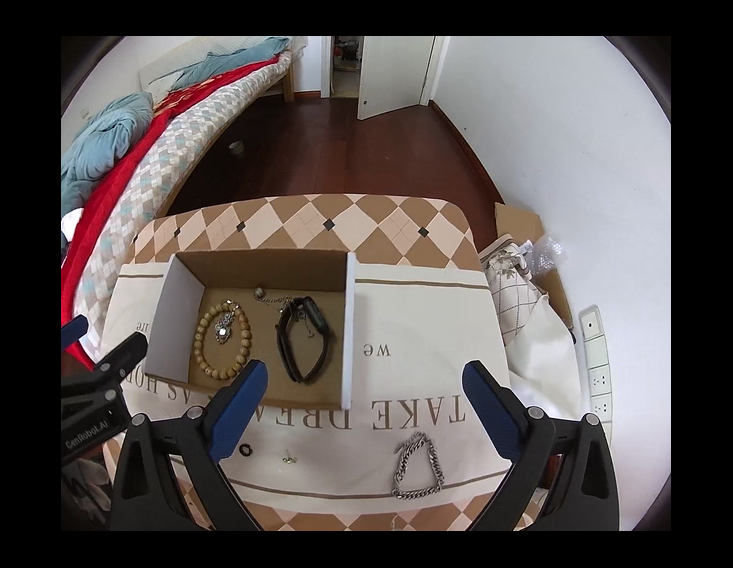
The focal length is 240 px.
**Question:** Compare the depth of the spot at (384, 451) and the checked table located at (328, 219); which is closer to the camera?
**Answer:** spot at (384, 451)

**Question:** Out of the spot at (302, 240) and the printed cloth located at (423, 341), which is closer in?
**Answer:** printed cloth located at (423, 341)

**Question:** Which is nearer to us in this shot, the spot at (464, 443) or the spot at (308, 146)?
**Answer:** spot at (464, 443)

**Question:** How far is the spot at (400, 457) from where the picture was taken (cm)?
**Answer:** 18.1

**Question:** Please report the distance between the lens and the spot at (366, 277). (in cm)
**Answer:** 25.6

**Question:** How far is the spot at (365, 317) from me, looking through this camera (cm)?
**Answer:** 23.7

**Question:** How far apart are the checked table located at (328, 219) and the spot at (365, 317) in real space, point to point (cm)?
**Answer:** 13.5

